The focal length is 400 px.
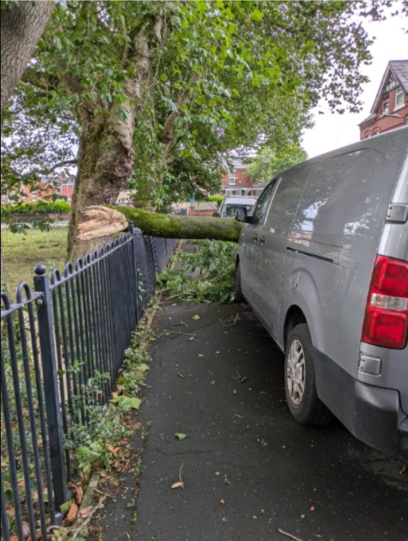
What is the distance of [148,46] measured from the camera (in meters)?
7.15

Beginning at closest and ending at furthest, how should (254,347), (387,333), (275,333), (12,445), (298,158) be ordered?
(12,445), (387,333), (275,333), (254,347), (298,158)

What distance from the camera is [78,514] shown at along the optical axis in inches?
92.0

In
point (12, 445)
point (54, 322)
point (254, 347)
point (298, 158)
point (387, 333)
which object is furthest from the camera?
point (298, 158)

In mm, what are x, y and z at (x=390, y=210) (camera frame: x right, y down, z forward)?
(987, -319, 2102)

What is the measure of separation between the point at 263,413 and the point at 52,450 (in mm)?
1900

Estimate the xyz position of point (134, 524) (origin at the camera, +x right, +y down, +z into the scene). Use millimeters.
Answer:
(-398, 1460, 2285)

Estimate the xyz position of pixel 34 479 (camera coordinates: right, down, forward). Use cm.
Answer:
(-107, 132, 250)

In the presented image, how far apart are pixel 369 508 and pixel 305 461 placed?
21.0 inches

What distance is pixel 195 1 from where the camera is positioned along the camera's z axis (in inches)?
184

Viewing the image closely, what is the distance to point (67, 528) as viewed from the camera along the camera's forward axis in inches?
86.0

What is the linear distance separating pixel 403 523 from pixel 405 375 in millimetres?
964

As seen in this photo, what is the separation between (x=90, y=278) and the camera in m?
3.07

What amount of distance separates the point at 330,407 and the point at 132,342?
289 centimetres

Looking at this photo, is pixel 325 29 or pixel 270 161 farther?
pixel 270 161

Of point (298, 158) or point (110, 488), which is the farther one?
point (298, 158)

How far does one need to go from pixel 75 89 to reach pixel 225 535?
24.9 ft

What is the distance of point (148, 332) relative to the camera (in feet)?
17.7

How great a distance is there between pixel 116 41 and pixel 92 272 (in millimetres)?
5310

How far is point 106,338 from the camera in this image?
3.59m

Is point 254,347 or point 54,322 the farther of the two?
point 254,347

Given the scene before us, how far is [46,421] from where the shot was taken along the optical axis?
2383mm

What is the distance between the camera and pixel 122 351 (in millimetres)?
4363
